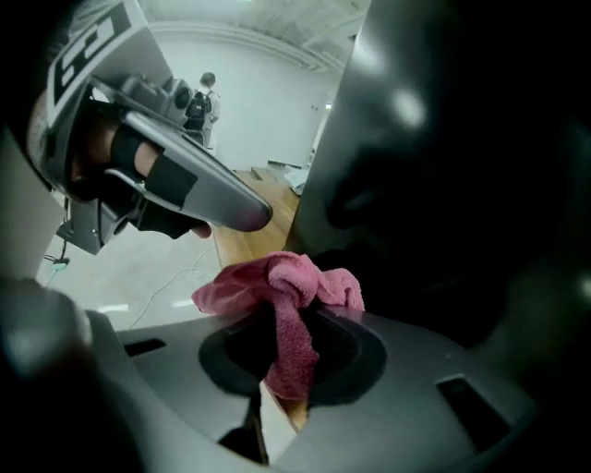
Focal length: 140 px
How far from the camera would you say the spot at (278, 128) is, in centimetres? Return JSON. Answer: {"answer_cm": 263.6}
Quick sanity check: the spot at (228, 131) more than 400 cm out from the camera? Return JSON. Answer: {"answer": false}
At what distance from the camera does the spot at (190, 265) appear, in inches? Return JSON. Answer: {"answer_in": 39.1}
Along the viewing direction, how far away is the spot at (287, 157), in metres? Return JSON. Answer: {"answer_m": 3.190}
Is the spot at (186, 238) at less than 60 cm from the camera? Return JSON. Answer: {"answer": false}
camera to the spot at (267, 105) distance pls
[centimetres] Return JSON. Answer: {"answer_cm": 221.0}
